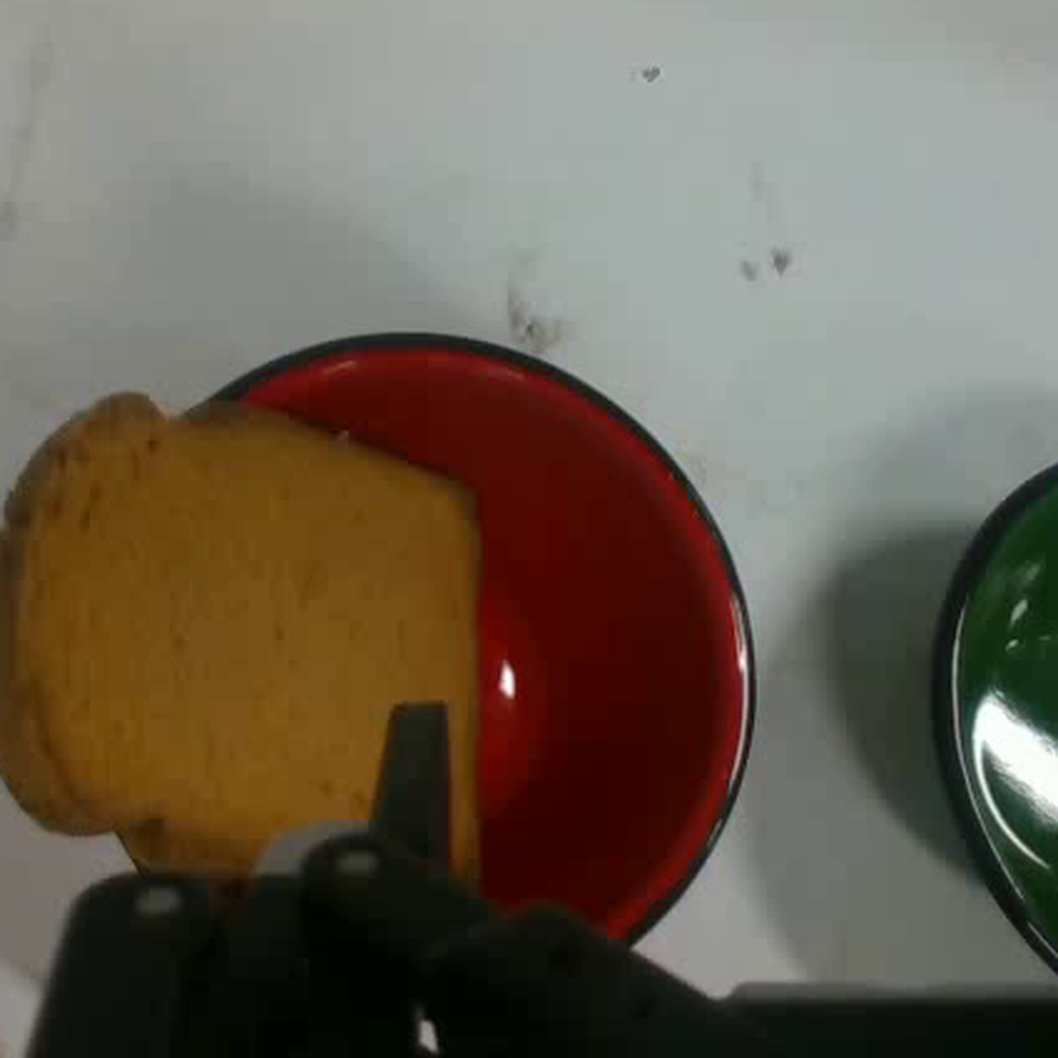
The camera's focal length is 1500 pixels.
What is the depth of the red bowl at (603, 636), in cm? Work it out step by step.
Real span ≈ 13.8 cm
Edges: (397, 337), (693, 876)
Span in pixels = √((693 − 397)² + (876 − 337)²) = 615 px
Depth = focal length × real span / span in pixels = 1500 × 13.8 / 615 = 33.7 cm
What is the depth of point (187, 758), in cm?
29.2
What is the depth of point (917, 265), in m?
0.459
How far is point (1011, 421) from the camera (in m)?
0.452
